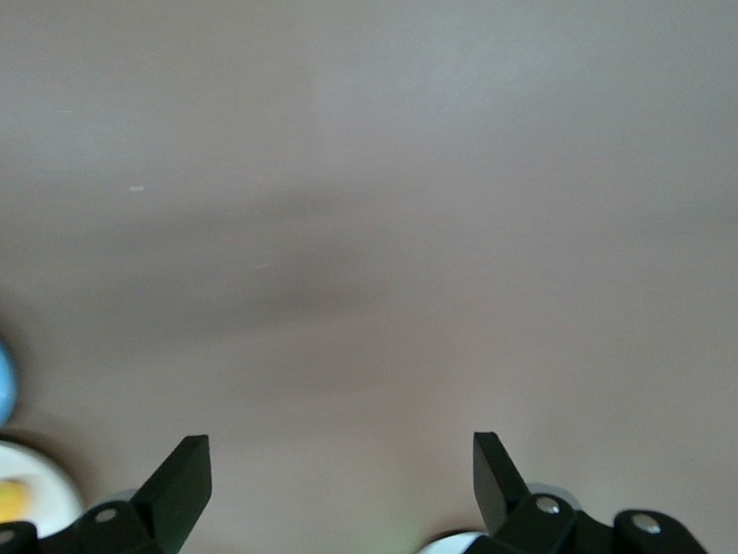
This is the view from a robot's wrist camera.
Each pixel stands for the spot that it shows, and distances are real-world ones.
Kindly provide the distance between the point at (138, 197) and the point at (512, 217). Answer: 41.5 centimetres
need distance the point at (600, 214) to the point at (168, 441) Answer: 61.1 centimetres
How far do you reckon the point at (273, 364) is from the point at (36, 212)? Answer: 32.1 centimetres
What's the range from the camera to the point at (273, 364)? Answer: 55.9 centimetres
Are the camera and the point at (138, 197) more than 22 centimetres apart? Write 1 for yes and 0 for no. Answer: 1
